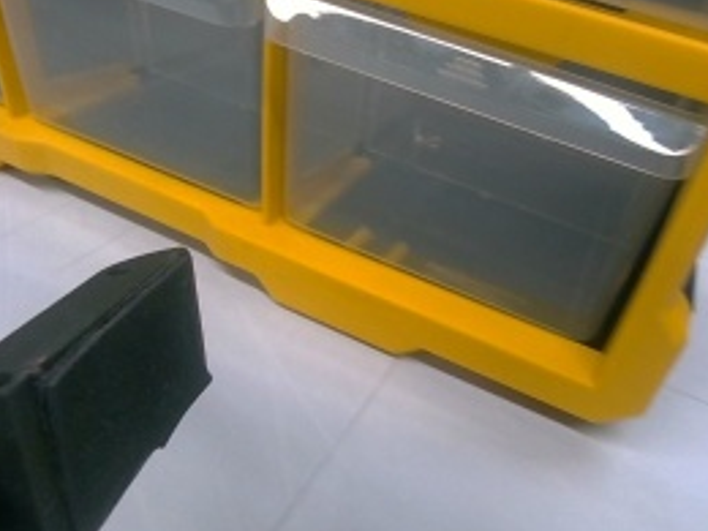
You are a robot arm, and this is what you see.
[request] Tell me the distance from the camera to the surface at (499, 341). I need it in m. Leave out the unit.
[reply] 0.174
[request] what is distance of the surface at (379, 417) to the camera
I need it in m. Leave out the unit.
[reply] 0.181
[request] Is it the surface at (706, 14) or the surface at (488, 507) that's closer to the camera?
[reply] surface at (706, 14)
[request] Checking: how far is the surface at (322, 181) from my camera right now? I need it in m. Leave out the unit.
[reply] 0.191
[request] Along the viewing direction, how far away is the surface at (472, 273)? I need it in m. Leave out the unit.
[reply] 0.181
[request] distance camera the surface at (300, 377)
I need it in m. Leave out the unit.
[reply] 0.192
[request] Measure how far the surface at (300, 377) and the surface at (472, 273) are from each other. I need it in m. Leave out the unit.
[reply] 0.063
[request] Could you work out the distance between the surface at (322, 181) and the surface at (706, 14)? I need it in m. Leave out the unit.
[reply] 0.117
